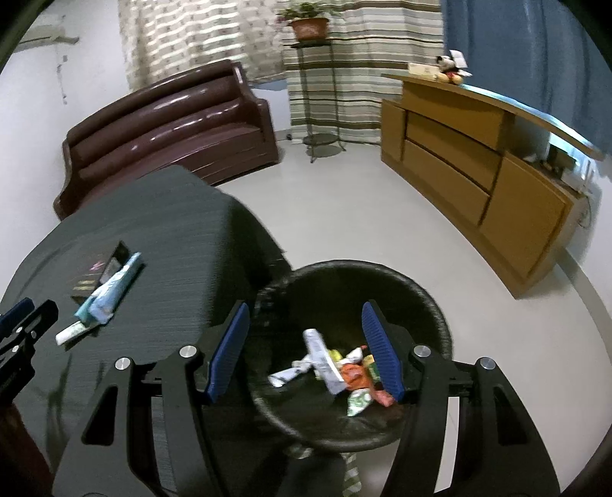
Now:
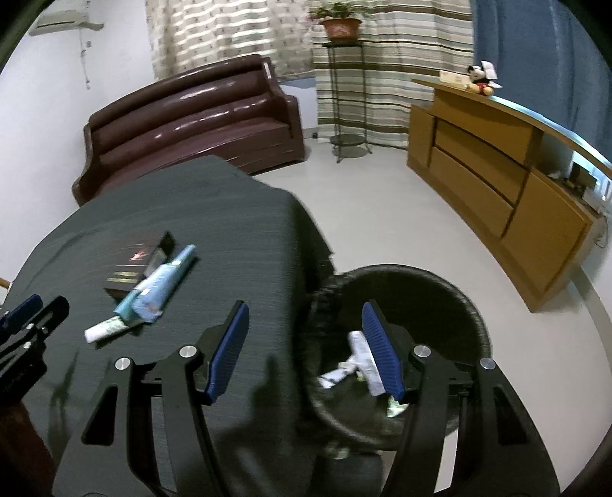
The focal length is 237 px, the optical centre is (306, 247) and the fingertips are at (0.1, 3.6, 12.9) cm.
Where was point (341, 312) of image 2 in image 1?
[292, 310]
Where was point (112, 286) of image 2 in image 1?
[76, 293]
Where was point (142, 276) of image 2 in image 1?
[98, 284]
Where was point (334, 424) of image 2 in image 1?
[275, 422]
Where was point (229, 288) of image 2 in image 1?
[166, 290]
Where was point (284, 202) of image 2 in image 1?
[223, 205]
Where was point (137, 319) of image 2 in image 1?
[94, 321]
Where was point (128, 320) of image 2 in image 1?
[85, 322]
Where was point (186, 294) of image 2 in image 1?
[134, 298]
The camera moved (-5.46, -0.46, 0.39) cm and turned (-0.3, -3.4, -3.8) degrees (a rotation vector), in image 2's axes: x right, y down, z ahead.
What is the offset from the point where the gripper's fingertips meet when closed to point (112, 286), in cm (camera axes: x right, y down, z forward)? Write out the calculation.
Same point in image 1: (76, 293)
Lens distortion: too large to triangulate
Estimated depth ≈ 17.4 cm
Right of the camera ≈ -19.5 cm
Down from the camera ≈ 3.8 cm
Offset = (right, down, depth) - fingertips = (-19.5, 3.8, 17.4) - (0.1, 3.6, 12.9) = (-19.6, 0.2, 4.5) cm
Between the fingers? no
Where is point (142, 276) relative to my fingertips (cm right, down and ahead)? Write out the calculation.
Same point in image 1: (98, 284)
Lens distortion: too large to triangulate
Estimated depth ≈ 18.3 cm
Right of the camera ≈ -15.6 cm
Down from the camera ≈ 2.8 cm
Offset = (right, down, depth) - fingertips = (-15.6, 2.8, 18.3) - (0.1, 3.6, 12.9) = (-15.7, -0.8, 5.4) cm
Between the fingers? no
